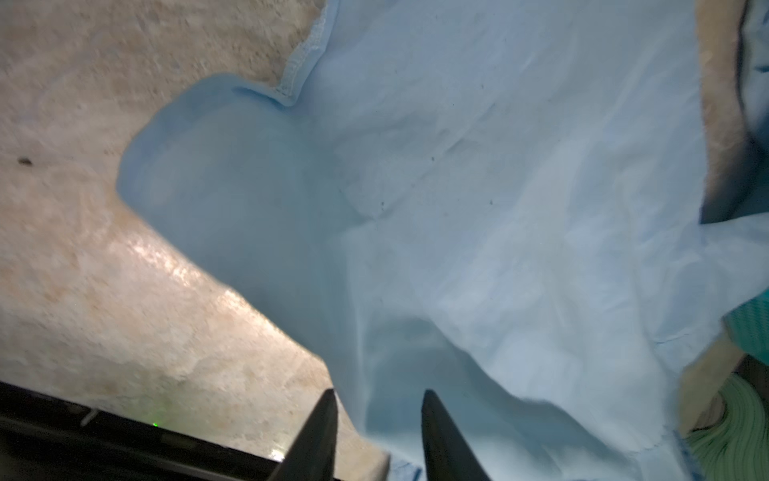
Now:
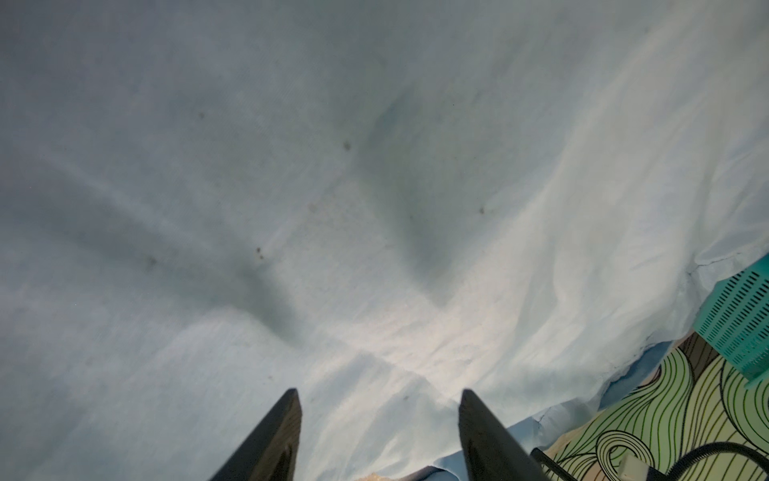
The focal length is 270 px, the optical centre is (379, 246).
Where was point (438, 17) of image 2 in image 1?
out of view
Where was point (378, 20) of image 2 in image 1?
out of view
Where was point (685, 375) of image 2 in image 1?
[753, 402]
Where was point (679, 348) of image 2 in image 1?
[735, 371]
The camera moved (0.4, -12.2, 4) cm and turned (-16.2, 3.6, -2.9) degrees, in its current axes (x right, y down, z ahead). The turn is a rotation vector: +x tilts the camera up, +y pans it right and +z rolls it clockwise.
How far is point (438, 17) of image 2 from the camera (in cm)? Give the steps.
In image 1: out of view, so can't triangulate
Depth ≈ 7.8 cm
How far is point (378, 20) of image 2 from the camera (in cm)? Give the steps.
In image 1: out of view, so can't triangulate
Depth ≈ 7.3 cm
